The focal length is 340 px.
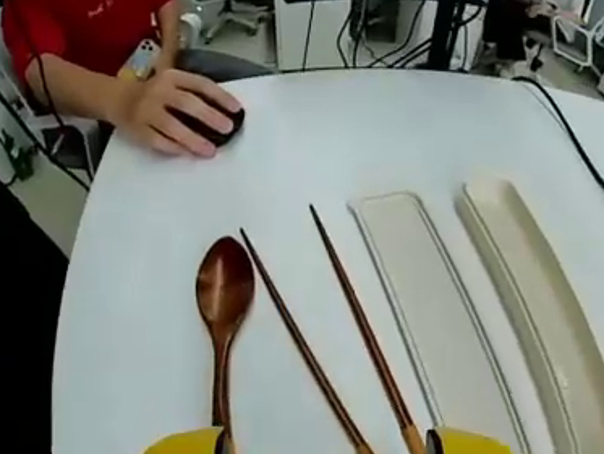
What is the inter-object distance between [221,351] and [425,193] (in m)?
0.201

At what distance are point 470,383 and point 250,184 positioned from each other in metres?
0.227

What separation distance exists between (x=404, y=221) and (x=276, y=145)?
140 millimetres

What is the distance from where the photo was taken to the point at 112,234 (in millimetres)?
266

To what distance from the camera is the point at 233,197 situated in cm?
28.1

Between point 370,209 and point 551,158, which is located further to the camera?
point 551,158

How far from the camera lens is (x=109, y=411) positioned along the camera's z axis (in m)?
0.177

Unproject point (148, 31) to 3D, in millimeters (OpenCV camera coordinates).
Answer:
(-408, -536, 743)

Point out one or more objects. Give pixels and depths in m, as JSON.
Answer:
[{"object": "mouse", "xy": [227, 130], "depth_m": 0.312}]

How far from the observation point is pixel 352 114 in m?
0.346

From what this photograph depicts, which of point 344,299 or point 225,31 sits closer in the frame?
point 344,299

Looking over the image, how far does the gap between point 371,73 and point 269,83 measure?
128 millimetres

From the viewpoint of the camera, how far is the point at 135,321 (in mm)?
216

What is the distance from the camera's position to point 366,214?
26.2 centimetres

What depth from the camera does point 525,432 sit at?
153mm

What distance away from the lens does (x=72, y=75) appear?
338mm

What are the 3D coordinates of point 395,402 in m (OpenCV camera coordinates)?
(0.055, 0.101, 0.175)

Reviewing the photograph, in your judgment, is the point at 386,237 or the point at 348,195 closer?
the point at 386,237
